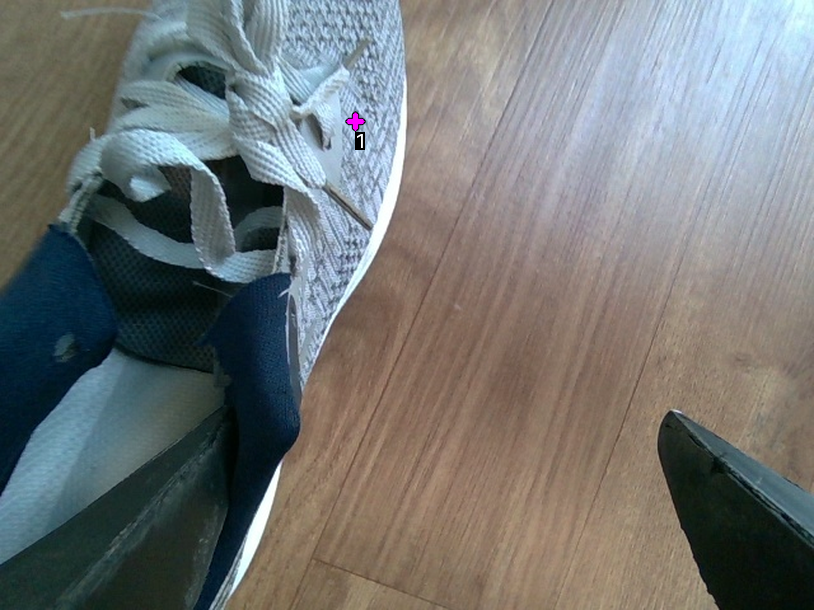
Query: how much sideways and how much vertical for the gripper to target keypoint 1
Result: left: 23 mm / up: 45 mm
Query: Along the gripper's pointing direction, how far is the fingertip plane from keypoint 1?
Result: approx. 74 mm
